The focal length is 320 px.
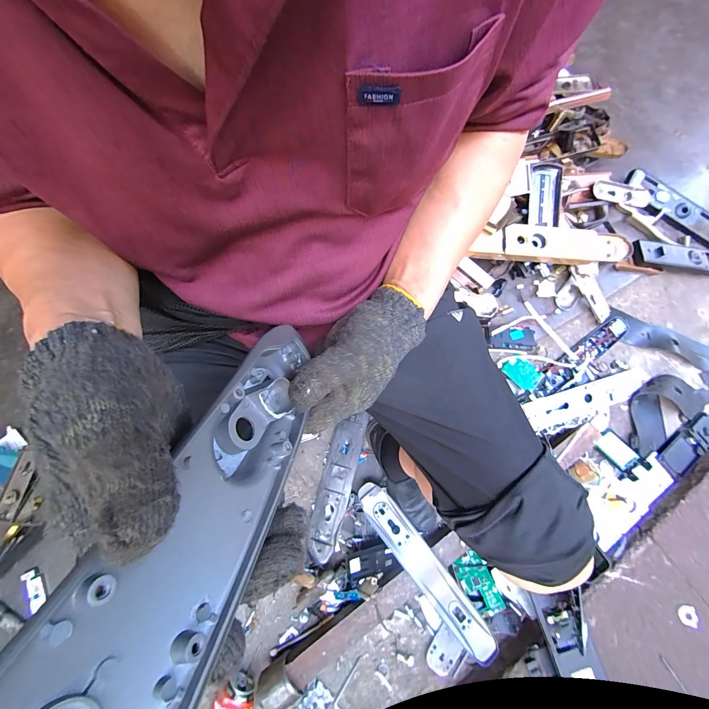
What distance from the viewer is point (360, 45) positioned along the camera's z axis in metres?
0.15

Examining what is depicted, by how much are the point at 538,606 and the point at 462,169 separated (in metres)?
0.83

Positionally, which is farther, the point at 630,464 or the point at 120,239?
the point at 630,464

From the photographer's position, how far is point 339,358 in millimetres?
237

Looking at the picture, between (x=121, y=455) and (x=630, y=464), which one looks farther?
(x=630, y=464)

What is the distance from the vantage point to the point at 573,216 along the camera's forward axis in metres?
0.88

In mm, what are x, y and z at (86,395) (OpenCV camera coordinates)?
(-99, 15, 119)

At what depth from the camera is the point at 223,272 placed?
0.933ft

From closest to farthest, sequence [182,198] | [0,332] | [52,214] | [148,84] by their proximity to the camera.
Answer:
1. [148,84]
2. [182,198]
3. [52,214]
4. [0,332]

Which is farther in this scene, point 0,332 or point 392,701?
point 0,332

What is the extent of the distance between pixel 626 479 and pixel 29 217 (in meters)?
1.14

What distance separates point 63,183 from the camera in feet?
0.67

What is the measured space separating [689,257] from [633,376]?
1.320ft

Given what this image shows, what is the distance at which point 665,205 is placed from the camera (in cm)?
92.6

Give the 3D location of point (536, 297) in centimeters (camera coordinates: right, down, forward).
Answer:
(47.1, -14.8, 83.3)

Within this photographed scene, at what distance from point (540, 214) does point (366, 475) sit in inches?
30.07

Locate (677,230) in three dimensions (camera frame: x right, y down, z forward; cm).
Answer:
(95.2, -36.5, 94.6)

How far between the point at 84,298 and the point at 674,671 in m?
1.21

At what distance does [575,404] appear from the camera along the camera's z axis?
819mm

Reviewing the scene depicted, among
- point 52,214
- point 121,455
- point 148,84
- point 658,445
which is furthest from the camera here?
point 658,445

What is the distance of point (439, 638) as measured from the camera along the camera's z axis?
2.316 ft

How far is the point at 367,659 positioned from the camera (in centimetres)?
69.8

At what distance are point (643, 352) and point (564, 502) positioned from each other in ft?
2.86
